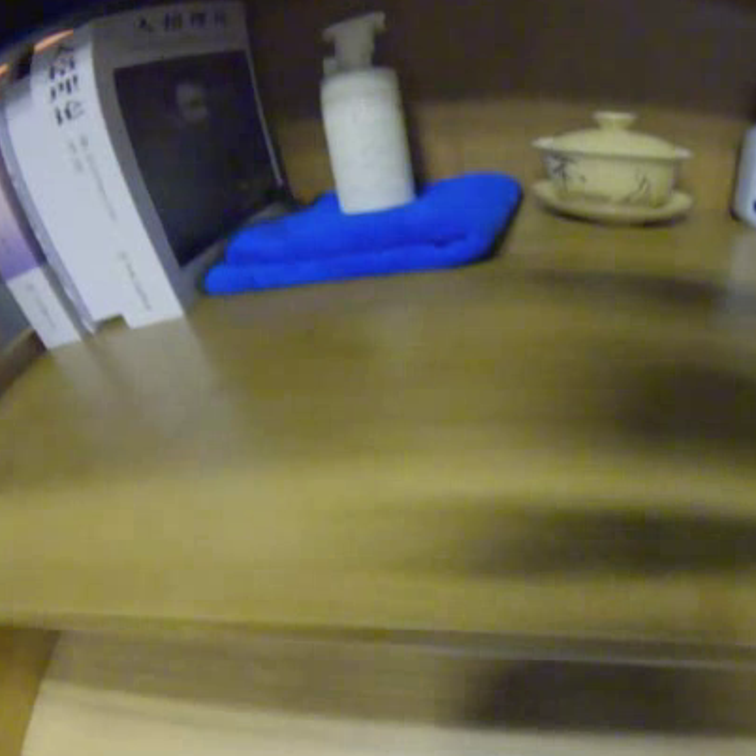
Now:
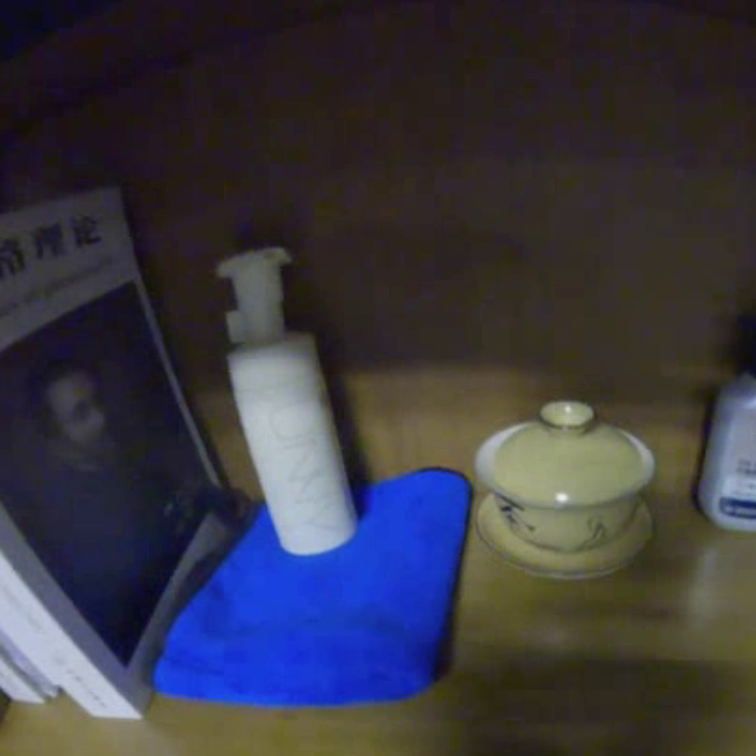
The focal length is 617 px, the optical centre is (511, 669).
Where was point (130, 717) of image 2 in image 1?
[172, 317]
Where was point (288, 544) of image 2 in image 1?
[349, 206]
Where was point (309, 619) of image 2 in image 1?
[368, 235]
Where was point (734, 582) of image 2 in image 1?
out of view
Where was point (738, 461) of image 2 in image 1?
out of view
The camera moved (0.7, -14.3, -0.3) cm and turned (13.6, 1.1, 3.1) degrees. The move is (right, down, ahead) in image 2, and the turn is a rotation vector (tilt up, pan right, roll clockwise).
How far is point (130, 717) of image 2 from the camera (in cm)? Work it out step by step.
Same point in image 1: (172, 317)
Lens distortion: too large to triangulate
Estimated depth ≈ 24.8 cm
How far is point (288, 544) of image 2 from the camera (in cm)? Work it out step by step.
Same point in image 1: (349, 206)
Lens distortion: too large to triangulate
Estimated depth ≈ 29.2 cm
